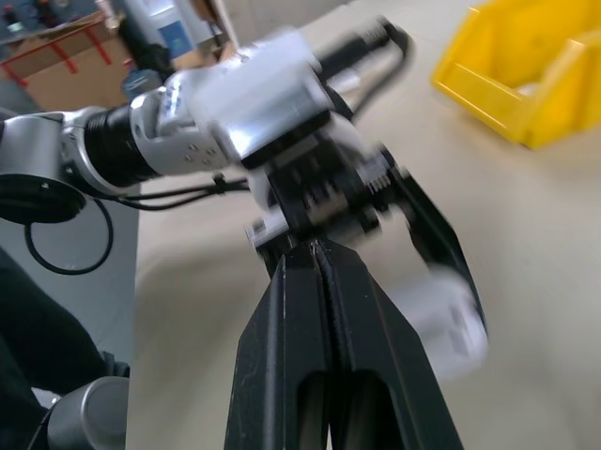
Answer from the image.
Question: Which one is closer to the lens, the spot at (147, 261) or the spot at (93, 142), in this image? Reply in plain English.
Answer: That's the spot at (93, 142).

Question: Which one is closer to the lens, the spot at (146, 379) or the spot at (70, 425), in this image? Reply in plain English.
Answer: That's the spot at (146, 379).

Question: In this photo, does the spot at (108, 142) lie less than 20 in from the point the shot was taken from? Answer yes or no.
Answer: yes

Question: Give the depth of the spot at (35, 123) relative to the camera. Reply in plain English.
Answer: Looks like 10.6 in.

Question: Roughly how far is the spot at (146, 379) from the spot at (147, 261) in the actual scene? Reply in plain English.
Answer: Somewhere around 4.7 in.

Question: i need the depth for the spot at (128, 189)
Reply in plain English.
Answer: 11.4 in, roughly.

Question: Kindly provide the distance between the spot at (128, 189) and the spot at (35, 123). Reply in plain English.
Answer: Somewhere around 3.1 in.

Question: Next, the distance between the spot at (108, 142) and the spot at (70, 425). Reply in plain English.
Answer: ~9.6 in

